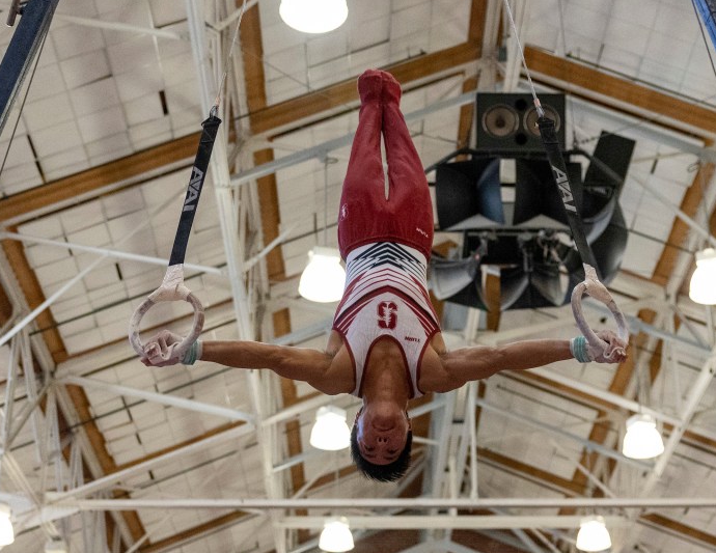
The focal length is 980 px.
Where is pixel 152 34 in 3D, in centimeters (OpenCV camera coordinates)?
(-144, -169, 691)

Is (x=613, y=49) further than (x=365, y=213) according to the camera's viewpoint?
Yes

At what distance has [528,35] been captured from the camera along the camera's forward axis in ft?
29.3

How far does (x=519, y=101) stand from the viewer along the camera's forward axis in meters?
7.17

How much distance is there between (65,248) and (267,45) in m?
2.55

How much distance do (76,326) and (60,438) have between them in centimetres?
178

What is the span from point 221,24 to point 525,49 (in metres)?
3.35

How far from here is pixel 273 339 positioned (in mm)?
10965

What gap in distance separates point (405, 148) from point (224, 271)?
4441 mm

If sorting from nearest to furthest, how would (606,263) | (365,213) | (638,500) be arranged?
(365,213) → (606,263) → (638,500)

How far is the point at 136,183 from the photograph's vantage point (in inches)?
334

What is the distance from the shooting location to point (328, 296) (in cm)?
780

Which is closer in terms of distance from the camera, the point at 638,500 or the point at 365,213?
the point at 365,213

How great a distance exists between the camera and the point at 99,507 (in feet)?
31.8

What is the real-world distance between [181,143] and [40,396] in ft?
10.5

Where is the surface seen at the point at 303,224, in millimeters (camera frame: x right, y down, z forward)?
(-559, -533, 10109)

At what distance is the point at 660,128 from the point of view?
8.93 metres

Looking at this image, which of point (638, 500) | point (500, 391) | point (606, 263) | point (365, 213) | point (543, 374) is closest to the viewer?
point (365, 213)

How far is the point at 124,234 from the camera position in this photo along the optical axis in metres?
8.95

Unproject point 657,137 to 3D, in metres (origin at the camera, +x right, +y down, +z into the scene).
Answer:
(2.56, -1.19, 8.38)

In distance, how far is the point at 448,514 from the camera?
1389 cm

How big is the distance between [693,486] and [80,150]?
9191 mm
